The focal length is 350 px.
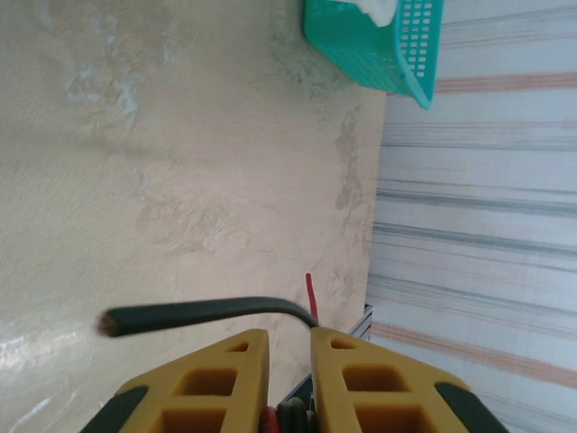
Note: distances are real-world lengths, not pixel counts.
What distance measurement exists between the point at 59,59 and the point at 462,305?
756 mm

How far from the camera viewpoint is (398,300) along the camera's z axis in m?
0.76

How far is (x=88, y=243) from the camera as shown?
18.8 centimetres

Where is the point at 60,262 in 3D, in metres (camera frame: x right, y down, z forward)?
(-0.114, 0.025, 0.177)

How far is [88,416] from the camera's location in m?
0.20

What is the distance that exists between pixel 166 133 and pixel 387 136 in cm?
61.6

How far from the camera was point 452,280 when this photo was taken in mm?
710

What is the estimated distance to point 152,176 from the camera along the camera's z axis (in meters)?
0.22

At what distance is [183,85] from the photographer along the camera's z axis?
0.23 metres

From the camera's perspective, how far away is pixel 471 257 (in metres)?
0.69

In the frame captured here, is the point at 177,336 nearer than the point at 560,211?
Yes

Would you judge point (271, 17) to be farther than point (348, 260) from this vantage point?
No

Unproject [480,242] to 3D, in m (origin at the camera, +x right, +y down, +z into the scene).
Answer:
(0.383, 0.055, 0.682)

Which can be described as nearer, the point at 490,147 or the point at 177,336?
the point at 177,336

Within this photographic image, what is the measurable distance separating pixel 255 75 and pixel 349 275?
406 mm

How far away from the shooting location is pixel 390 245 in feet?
2.50

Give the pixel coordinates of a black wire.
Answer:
(198,314)

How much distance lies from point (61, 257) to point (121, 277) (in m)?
0.04
